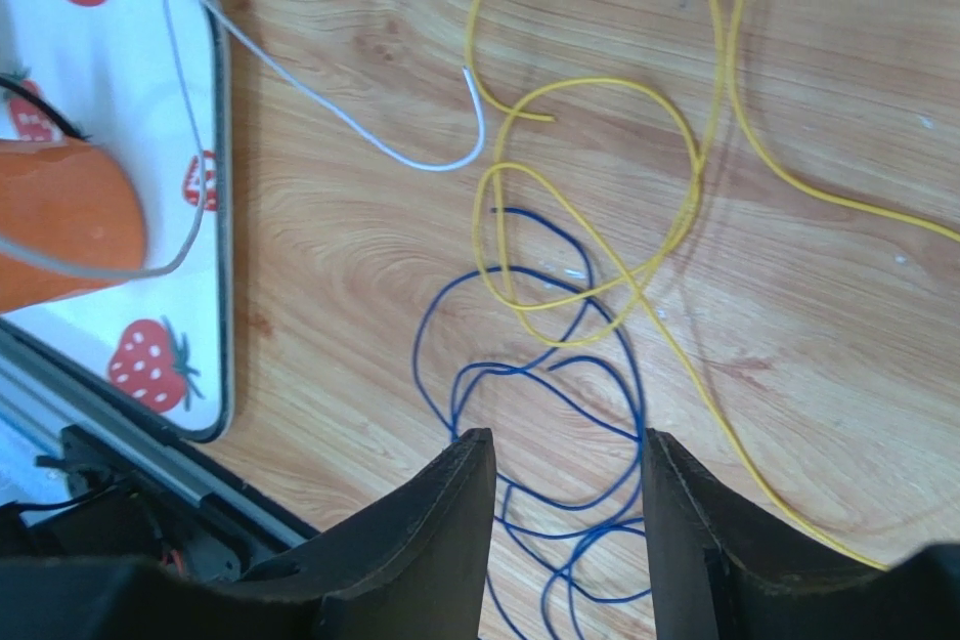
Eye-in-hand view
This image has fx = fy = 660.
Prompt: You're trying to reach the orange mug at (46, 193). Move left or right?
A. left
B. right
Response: A.

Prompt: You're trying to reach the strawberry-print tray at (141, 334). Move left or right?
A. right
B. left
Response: B.

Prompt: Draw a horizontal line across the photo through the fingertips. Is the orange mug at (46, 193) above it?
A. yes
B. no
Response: A.

